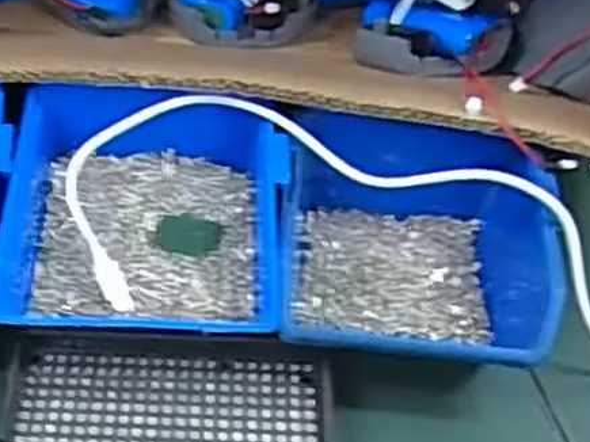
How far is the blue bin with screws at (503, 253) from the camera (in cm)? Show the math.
Edge pixels: (283, 237), (562, 237)
Physical span ~ 12.5 cm
Span in the image = 562 - 283 = 279 px
Focal length ~ 890 px
Depth = focal length * physical span / span in the image = 890 * 12.5 / 279 = 39.9 cm
